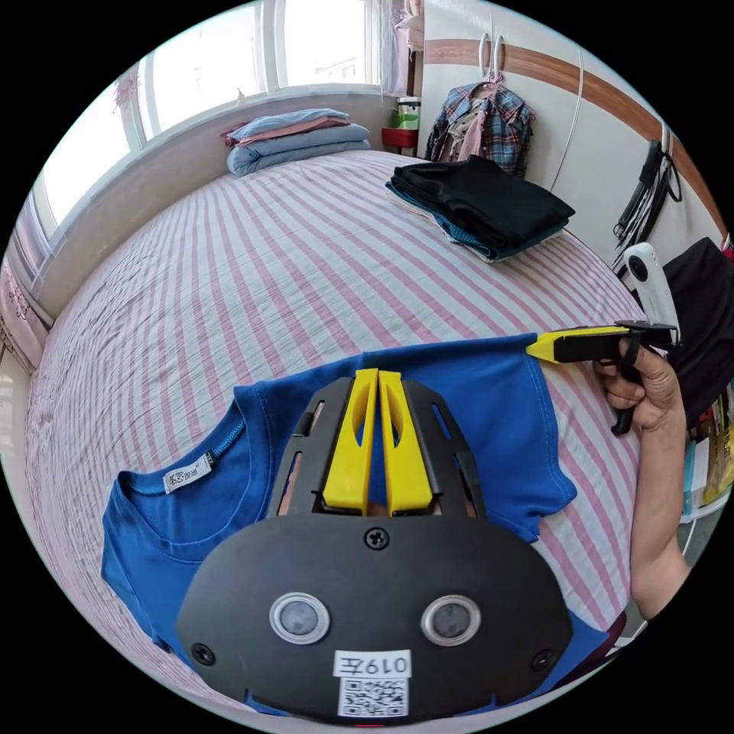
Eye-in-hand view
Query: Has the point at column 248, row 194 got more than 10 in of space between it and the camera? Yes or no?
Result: Yes.
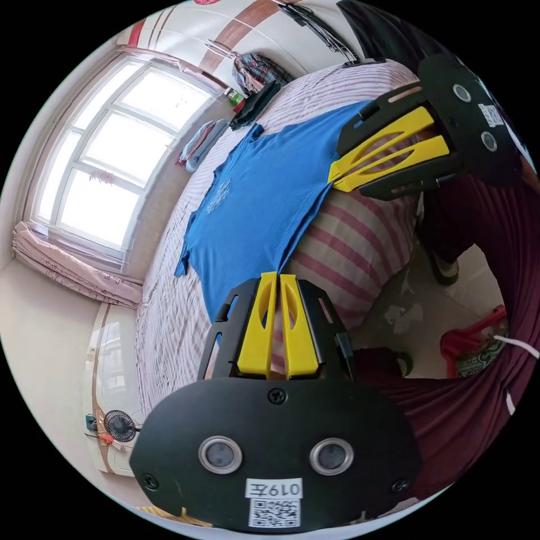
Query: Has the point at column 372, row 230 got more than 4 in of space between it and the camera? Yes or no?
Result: Yes.
